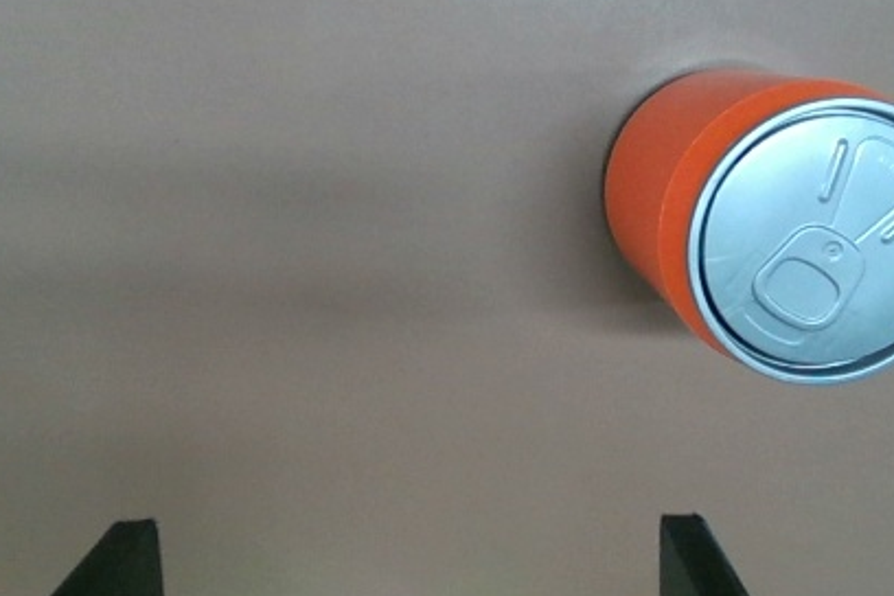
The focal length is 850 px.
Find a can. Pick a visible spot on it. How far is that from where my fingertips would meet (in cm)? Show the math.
Where the fingertips would meet: pixel (411, 529), depth ≈ 16.4 cm
Can: pixel (796, 211), depth ≈ 46.7 cm
Forward = object depth - fingertip depth = 46.7 - 16.4 = 30.3 cm
Right of the fingertips ≈ 19.2 cm
Down from the fingertips ≈ -6.5 cm
Total distance = √(forward² + right² + down²) = √(30.3² + 19.2² + (-6.5)²) = 36.5 cm
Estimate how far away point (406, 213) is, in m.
0.673
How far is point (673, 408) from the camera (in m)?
0.713
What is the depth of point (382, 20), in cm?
64.0
